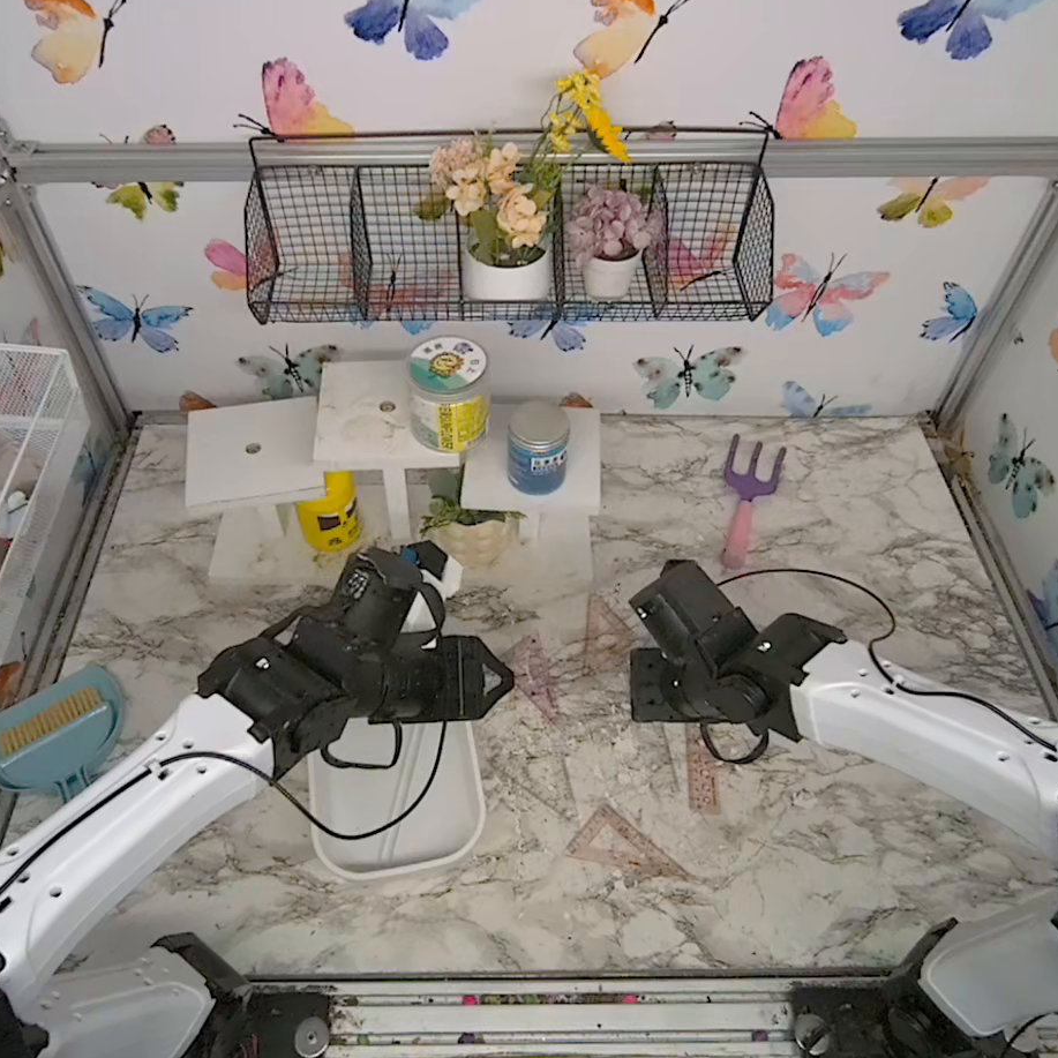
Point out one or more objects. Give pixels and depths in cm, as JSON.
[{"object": "beige flowers white pot", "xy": [502, 195], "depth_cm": 82.1}, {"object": "blue brush dustpan", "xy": [43, 742], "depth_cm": 92.0}, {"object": "green lid jar", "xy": [450, 381], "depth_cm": 83.4}, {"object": "clear triangle ruler", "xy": [549, 777], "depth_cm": 90.9}, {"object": "purple flowers white pot", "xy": [610, 226], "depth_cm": 90.9}, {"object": "purple garden fork", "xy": [750, 485], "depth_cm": 116.1}]
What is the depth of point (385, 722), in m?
0.67
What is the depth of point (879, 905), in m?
0.83
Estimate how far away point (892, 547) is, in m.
1.10
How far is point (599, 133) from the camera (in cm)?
88.3
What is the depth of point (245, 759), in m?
0.51
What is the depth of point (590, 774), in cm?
91.0
